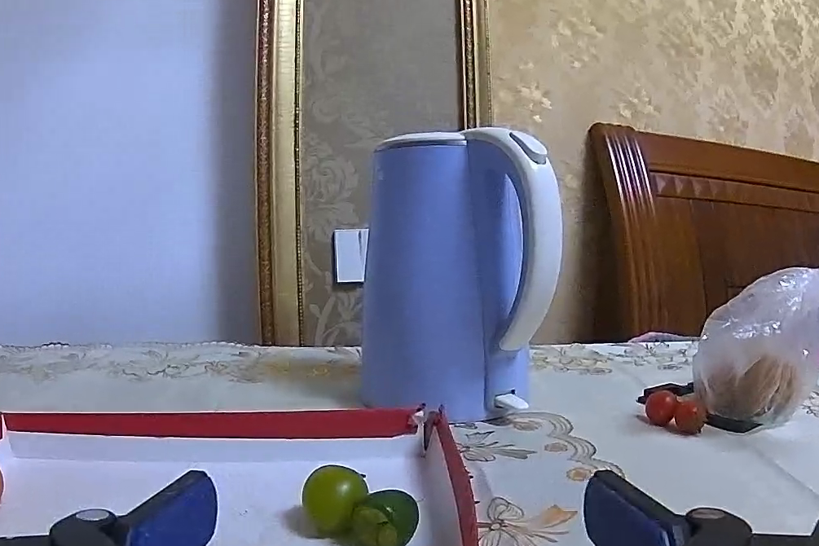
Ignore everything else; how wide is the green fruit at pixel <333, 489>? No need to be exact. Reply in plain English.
Somewhere near 3 centimeters.

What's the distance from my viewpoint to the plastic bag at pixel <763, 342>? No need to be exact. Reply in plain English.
Depth: 40 centimeters.

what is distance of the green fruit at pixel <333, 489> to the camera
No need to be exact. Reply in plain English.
Maybe 30 centimeters.

